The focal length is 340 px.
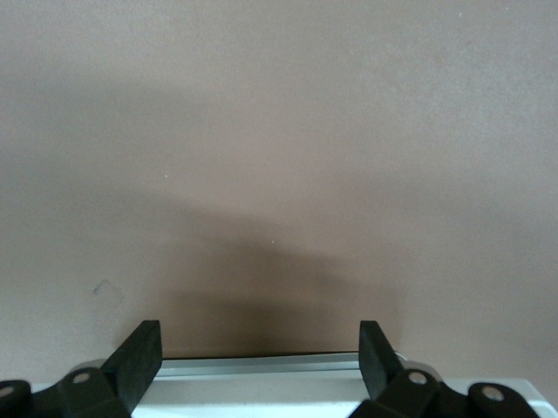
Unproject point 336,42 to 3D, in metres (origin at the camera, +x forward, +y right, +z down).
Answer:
(0.221, 0.036, -0.112)

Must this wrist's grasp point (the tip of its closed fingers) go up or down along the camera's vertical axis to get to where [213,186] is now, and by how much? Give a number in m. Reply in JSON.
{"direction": "up", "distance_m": 0.082}

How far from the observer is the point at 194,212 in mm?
266

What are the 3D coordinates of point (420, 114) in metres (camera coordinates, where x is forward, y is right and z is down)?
(0.235, 0.097, -0.069)

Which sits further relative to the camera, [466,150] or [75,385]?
[466,150]

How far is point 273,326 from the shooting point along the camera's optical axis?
30.1cm

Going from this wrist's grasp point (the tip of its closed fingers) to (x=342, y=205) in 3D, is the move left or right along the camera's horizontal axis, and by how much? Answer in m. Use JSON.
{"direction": "right", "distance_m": 0.057}

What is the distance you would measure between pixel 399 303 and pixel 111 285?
0.250m

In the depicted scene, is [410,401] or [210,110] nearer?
[410,401]

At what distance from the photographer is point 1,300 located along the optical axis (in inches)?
11.76

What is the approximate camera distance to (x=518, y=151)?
24.3 cm

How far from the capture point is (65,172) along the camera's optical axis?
25.7 centimetres

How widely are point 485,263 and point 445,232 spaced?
0.046 m

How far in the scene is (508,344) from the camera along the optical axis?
0.994ft

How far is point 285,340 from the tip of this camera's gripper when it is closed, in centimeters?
15.3

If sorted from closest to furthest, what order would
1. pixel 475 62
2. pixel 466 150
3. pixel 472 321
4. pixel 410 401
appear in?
pixel 410 401 → pixel 475 62 → pixel 466 150 → pixel 472 321

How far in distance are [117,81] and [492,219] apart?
29.6 centimetres

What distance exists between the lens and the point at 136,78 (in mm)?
232

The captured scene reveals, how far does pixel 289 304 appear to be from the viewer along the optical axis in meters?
0.293

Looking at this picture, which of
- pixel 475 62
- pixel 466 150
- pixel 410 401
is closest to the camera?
pixel 410 401

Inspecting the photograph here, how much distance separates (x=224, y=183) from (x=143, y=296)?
12.9cm

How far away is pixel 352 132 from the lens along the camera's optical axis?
24.1 cm

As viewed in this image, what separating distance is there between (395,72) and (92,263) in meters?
0.279

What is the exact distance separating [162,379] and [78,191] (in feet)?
0.551

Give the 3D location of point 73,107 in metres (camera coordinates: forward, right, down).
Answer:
(0.240, -0.149, -0.076)

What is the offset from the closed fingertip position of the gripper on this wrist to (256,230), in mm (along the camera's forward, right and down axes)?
(105, -10, -48)

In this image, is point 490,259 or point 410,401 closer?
point 410,401
